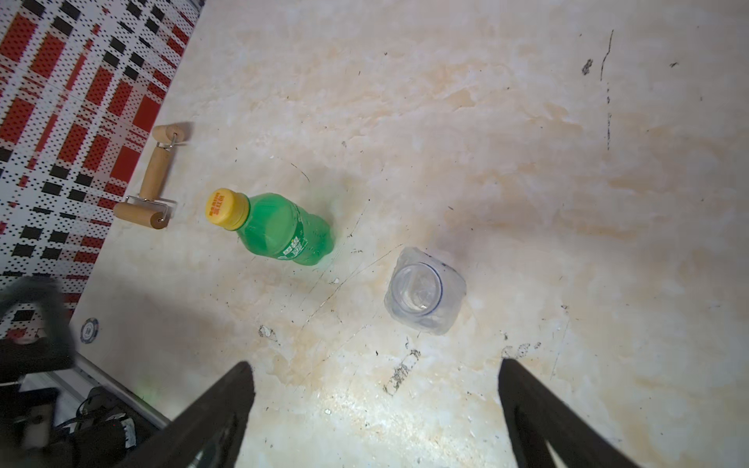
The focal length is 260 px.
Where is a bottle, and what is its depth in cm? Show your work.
Pixel: (279, 231)
Endpoints: (262, 255), (276, 194)
Span in the image = √((276 − 262)² + (255 − 194)²) = 63 px
True span ≈ 5.9 cm
Distance = focal length × true span ÷ span in the image = 260 × 5.9 ÷ 63 = 24.3 cm
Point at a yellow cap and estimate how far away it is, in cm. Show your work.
Pixel: (227, 207)
Endpoints: (208, 199), (246, 217)
Span in the image = √((246 − 208)² + (217 − 199)²) = 42 px
True span ≈ 3.4 cm
Distance = focal length × true span ÷ span in the image = 260 × 3.4 ÷ 42 = 21.0 cm
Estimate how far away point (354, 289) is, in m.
0.33
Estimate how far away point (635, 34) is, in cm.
30.3
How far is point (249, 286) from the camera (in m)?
0.38
